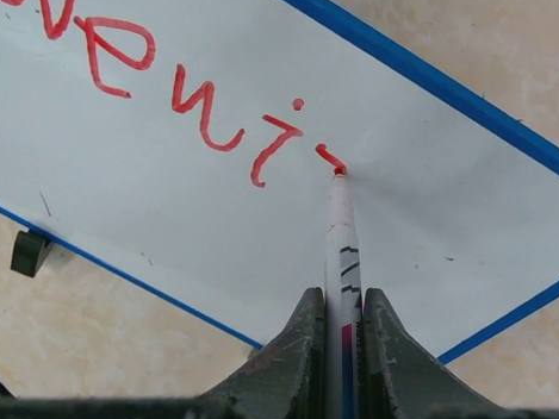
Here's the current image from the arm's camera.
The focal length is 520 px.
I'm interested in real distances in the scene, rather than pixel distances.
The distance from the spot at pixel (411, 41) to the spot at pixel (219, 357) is 23.7 cm.
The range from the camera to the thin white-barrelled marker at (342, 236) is 14.8 cm.
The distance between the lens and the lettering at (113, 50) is 18.9 cm.
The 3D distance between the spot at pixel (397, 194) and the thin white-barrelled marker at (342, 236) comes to 4.3 cm.
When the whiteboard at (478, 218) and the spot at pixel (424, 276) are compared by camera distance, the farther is the spot at pixel (424, 276).
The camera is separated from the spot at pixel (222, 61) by 17.3 cm.
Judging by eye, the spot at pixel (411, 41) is 32.3 cm from the camera.
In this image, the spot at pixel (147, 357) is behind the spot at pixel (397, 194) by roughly 15.7 cm.
